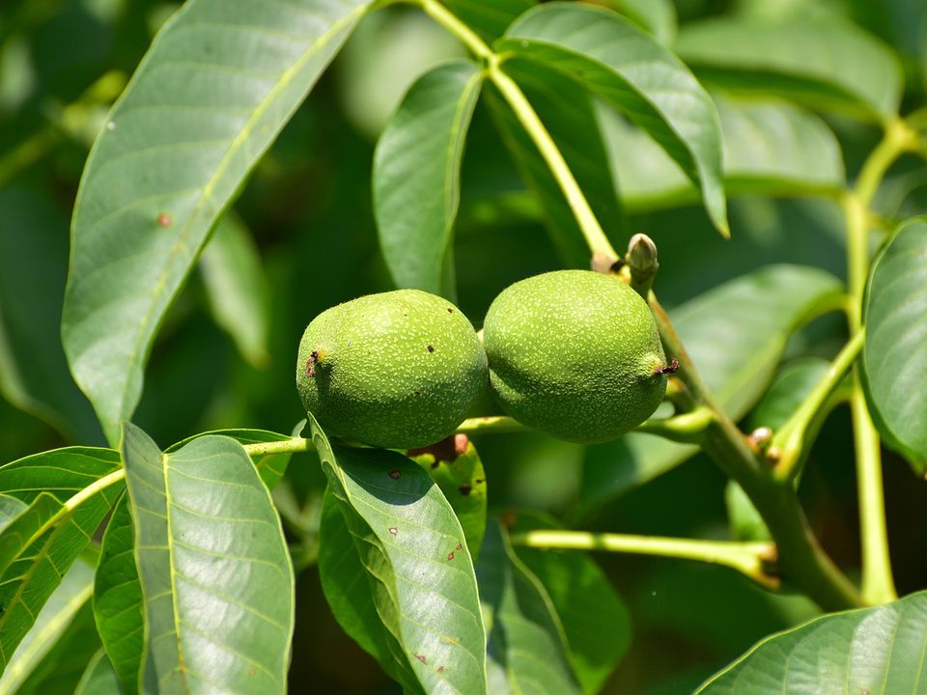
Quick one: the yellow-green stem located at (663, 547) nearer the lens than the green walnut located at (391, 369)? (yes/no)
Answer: no
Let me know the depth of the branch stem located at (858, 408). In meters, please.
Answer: 0.443 meters
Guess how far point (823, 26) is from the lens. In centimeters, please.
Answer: 55.1 centimeters
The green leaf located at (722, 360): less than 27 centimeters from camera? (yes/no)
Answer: no
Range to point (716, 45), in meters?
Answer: 0.536 meters
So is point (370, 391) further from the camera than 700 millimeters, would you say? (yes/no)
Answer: no
